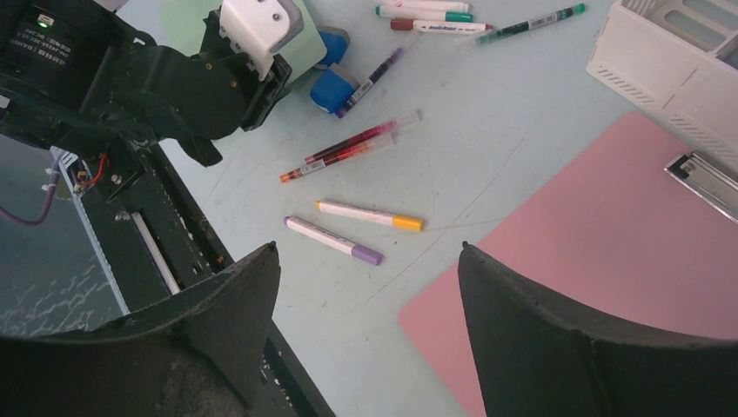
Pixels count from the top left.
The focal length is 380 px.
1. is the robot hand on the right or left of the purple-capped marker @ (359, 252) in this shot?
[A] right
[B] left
A
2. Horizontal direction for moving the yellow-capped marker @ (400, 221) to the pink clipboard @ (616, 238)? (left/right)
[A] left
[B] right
B
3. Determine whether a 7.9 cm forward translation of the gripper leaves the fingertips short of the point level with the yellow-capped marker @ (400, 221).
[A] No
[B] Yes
B
